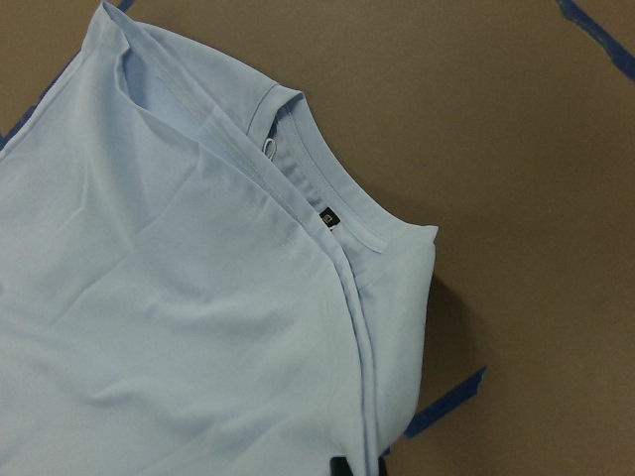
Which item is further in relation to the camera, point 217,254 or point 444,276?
point 217,254

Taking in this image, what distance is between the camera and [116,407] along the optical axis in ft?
1.095

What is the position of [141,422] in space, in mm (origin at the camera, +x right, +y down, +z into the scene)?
(-126, 132, 325)

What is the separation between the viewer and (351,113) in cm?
31.7

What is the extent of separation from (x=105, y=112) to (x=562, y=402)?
0.374 m

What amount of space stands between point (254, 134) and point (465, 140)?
0.144 metres

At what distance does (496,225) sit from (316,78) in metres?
0.160

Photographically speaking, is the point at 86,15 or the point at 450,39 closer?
the point at 450,39

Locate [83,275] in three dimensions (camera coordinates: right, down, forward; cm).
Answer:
(-18.3, 3.0, 35.8)

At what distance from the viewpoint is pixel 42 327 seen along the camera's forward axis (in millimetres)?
362

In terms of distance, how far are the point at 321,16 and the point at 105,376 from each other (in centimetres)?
30.7

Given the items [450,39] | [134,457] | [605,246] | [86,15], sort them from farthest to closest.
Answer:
1. [86,15]
2. [134,457]
3. [450,39]
4. [605,246]

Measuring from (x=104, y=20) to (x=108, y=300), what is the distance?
217mm

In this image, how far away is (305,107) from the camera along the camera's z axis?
1.057ft

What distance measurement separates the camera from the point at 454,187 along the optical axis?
0.961 feet

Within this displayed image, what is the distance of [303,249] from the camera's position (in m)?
0.304

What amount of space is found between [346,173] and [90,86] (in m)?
0.218

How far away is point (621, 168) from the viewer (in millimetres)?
265

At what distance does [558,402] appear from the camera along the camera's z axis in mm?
268

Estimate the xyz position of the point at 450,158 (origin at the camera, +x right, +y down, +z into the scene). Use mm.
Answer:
(85, -50, 295)

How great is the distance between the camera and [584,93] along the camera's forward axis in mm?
273

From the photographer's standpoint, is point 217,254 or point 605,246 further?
point 217,254

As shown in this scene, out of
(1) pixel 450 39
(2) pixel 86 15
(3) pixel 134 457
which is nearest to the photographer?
(1) pixel 450 39
